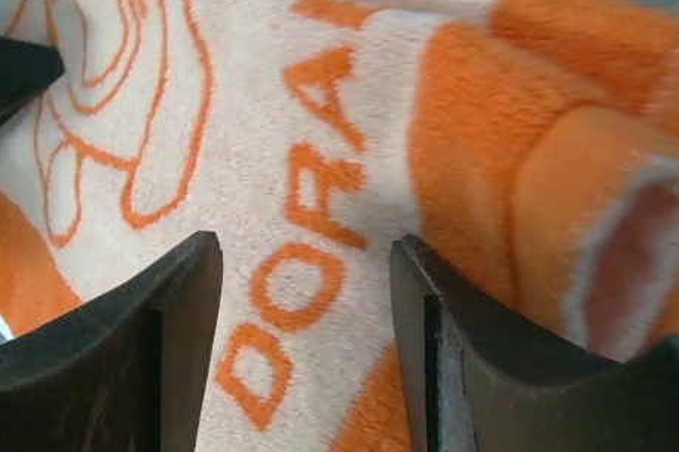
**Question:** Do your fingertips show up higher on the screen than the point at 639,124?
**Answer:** no

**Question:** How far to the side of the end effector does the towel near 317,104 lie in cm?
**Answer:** right by 0.2 centimetres

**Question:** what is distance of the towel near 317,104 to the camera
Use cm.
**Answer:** 16.0 centimetres

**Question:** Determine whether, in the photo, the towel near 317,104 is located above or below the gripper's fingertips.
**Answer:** above

